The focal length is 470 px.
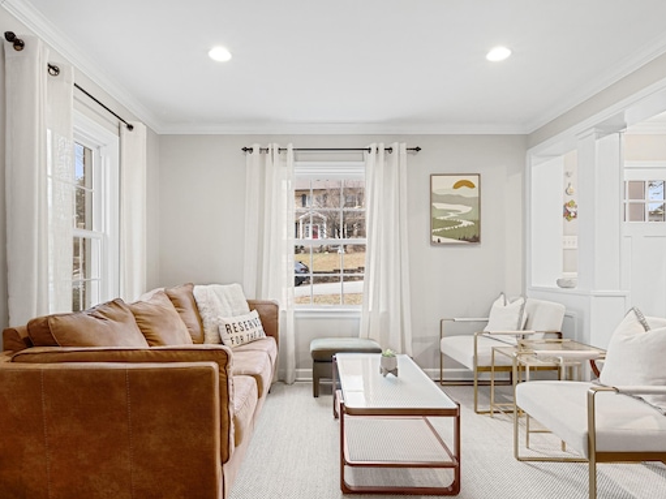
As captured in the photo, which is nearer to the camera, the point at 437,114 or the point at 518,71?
the point at 518,71

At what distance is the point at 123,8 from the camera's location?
8.29 feet

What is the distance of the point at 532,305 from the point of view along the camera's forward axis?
13.0 ft

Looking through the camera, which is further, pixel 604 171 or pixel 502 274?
pixel 502 274

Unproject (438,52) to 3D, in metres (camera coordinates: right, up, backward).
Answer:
(0.68, 1.26, -3.00)

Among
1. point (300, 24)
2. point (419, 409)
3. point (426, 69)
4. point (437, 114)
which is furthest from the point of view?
point (437, 114)

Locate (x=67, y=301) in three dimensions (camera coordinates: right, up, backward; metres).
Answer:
(-1.48, -0.29, -2.66)

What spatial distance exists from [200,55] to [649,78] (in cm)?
288

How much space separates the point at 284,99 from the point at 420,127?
1444mm

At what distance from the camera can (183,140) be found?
15.4 ft

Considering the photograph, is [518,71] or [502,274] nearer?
[518,71]

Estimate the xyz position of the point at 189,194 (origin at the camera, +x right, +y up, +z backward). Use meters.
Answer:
(-1.41, 0.54, -4.69)

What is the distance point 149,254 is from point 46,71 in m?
2.15

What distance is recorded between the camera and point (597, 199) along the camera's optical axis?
11.7ft

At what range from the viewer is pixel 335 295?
484 cm

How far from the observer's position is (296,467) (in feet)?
8.63

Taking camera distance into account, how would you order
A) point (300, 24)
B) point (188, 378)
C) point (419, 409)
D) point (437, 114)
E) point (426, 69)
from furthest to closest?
point (437, 114)
point (426, 69)
point (300, 24)
point (419, 409)
point (188, 378)

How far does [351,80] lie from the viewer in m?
3.48

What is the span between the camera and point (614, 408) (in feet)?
6.85

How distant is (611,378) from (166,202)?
13.3 feet

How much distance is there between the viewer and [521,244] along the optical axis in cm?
464

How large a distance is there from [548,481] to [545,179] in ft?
9.93

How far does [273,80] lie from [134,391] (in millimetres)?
2477
